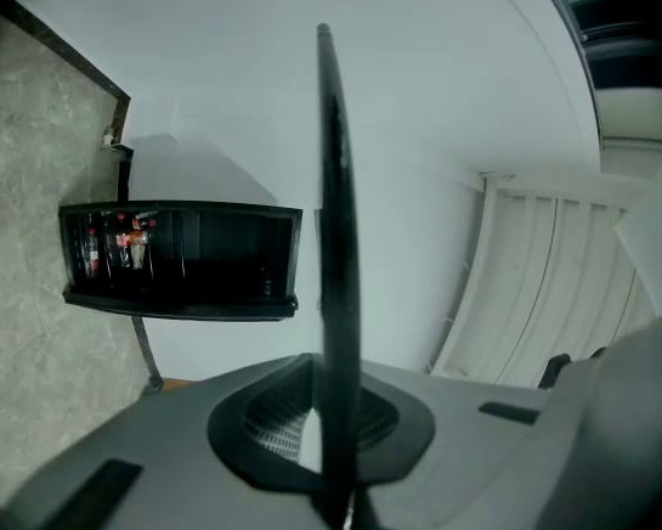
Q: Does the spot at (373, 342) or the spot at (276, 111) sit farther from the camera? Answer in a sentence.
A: The spot at (373, 342) is further.
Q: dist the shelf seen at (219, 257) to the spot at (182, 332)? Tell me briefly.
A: Just about 0.619 metres.
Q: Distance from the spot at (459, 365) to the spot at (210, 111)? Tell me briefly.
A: Best guess: 2.798 metres.
